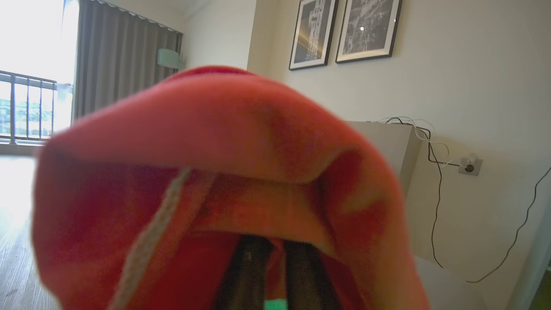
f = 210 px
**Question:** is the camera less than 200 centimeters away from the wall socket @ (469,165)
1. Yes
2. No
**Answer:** 1

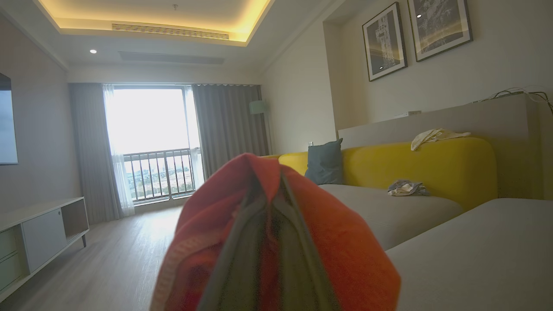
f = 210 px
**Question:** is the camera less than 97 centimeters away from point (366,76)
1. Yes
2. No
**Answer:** 2

